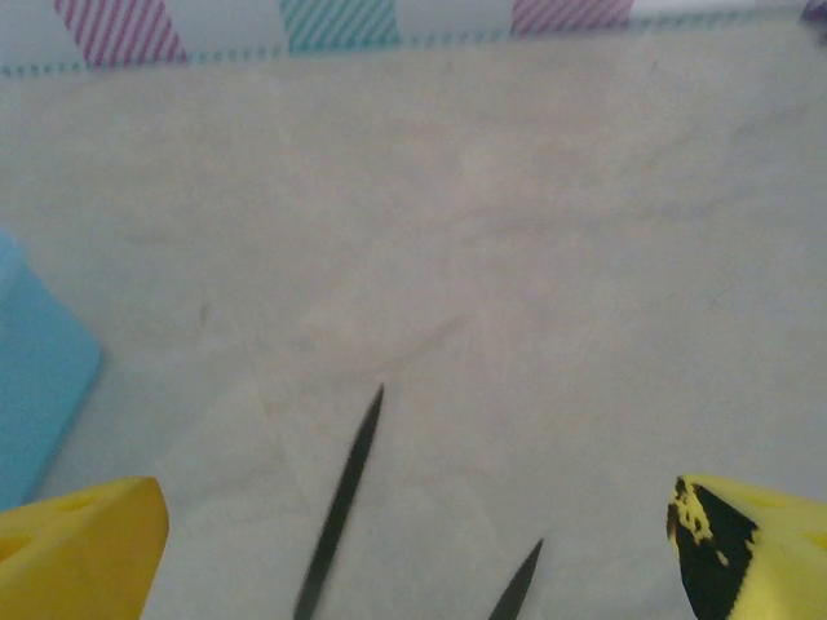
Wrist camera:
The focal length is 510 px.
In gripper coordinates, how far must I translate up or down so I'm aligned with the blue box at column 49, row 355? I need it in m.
0.037 meters down
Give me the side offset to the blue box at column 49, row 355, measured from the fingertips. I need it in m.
0.152 meters left
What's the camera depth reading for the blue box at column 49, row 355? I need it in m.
Approximately 0.211 meters
